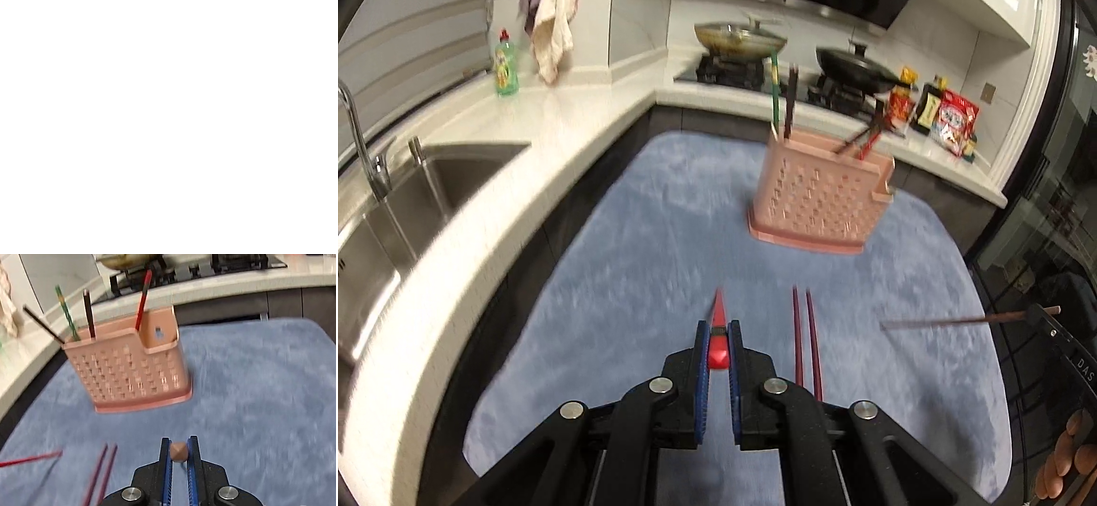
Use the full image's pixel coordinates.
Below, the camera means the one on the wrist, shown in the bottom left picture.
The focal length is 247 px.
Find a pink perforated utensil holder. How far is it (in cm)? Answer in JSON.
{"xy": [136, 373], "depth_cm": 38.5}
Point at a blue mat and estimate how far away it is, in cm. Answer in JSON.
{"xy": [278, 416], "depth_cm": 33.7}
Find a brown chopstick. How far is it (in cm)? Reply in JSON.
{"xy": [179, 451], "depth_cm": 12.0}
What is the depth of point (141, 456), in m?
0.340
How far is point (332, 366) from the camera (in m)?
0.385
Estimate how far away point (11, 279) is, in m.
0.746
